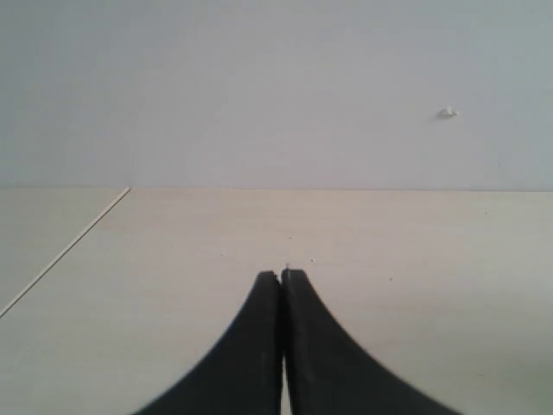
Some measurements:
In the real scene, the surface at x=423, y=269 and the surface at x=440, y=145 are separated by 22.6cm, point to point.
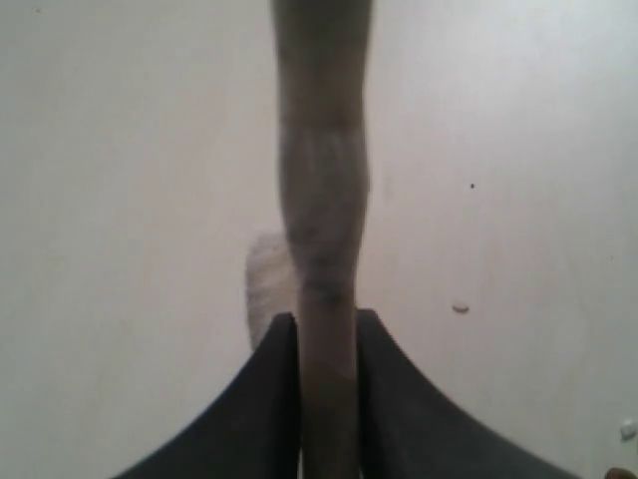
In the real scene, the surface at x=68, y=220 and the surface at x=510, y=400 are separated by 18.6cm, point to point.
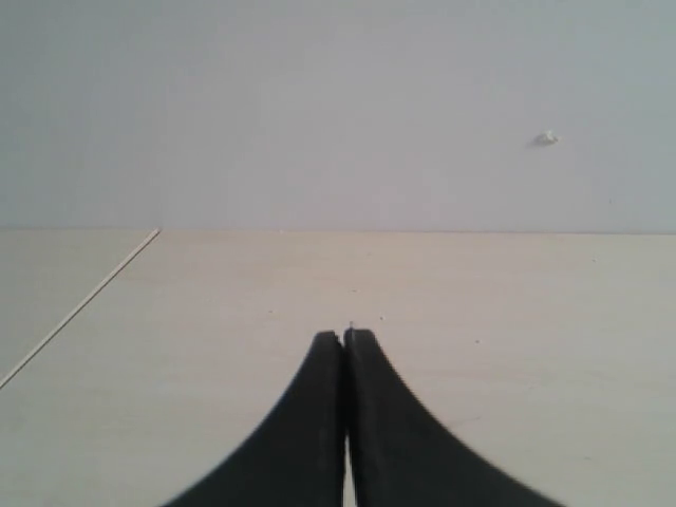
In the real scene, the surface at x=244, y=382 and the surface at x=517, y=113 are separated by 41.7cm, point to point.
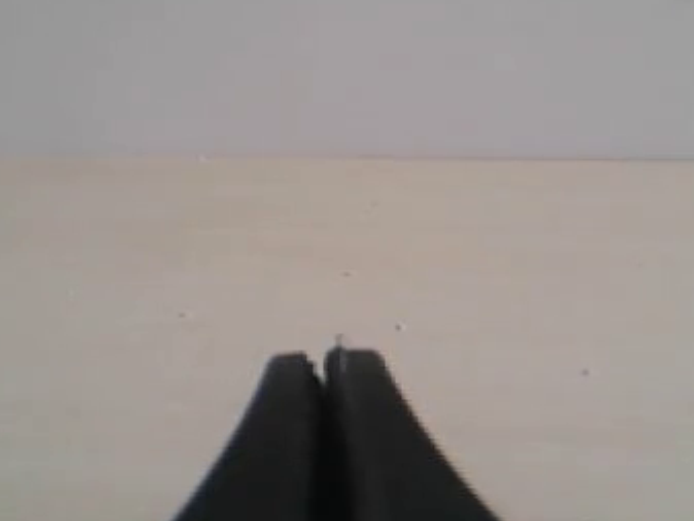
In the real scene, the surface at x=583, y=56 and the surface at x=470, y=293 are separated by 19.1cm, point to point.
